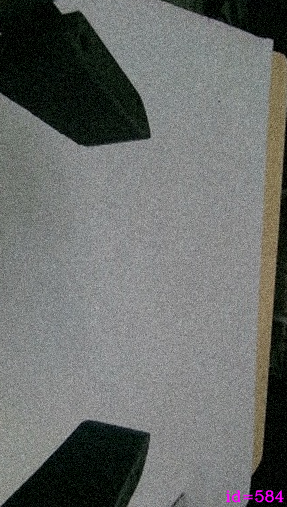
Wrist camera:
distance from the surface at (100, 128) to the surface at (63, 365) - 0.195 metres
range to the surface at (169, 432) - 0.338 metres
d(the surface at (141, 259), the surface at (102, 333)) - 0.072 metres
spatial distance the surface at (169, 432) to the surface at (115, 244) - 0.248 metres
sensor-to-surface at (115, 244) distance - 0.238 metres
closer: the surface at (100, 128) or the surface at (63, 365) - the surface at (100, 128)
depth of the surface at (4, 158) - 0.172 metres
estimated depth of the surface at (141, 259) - 0.260 metres
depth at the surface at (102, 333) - 0.245 metres
